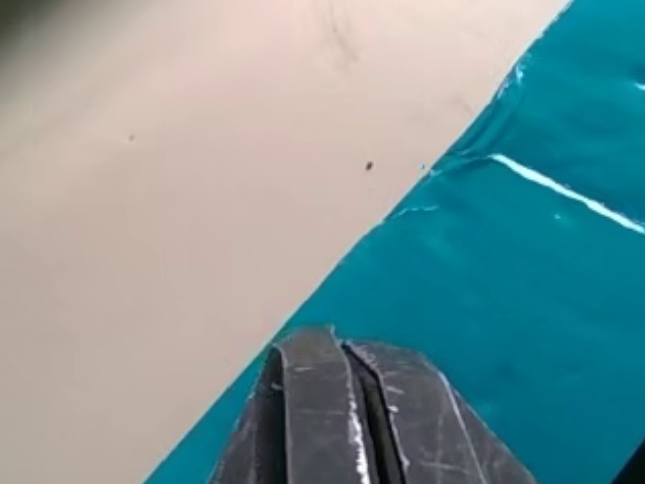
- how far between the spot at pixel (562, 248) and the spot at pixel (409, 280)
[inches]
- 0.9 inches
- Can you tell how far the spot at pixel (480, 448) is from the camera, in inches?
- 2.8 inches
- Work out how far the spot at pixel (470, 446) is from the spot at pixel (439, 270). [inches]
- 2.2 inches
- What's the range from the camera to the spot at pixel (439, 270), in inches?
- 4.9 inches
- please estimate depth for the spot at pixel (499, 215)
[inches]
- 5.0 inches
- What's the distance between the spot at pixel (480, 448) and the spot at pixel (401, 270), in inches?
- 2.2 inches
